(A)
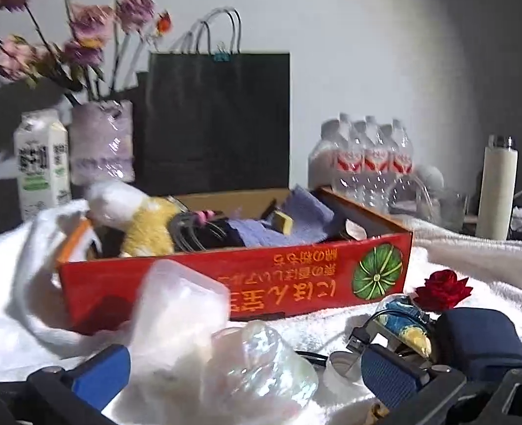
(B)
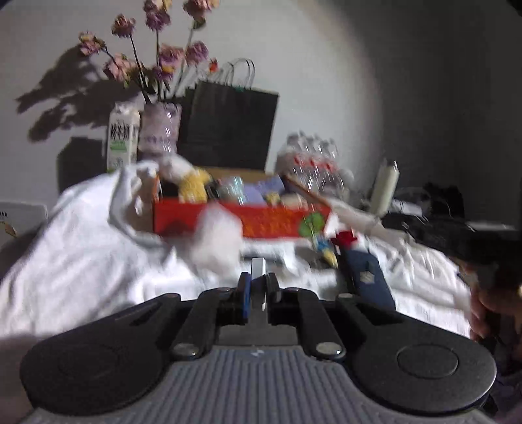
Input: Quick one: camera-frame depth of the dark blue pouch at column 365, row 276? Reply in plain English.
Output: 30.9 centimeters, roughly.
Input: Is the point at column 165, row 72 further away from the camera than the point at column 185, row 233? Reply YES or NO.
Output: YES
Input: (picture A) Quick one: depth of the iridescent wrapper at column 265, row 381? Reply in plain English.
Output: About 16.5 centimeters from the camera.
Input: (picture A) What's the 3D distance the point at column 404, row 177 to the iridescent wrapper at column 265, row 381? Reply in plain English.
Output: They're about 67.1 centimeters apart.
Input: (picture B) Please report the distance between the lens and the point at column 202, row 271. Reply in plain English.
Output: About 30.7 centimeters.
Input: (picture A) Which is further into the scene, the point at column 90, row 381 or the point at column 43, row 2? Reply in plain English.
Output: Farther: the point at column 43, row 2
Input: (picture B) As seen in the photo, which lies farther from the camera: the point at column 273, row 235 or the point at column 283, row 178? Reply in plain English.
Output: The point at column 283, row 178, by depth.
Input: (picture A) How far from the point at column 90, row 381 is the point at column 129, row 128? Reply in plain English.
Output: They're about 56.7 centimeters apart.
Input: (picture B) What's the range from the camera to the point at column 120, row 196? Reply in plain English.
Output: Close to 40.0 centimeters.
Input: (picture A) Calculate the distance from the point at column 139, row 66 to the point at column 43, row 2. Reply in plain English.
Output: About 27.8 centimeters.
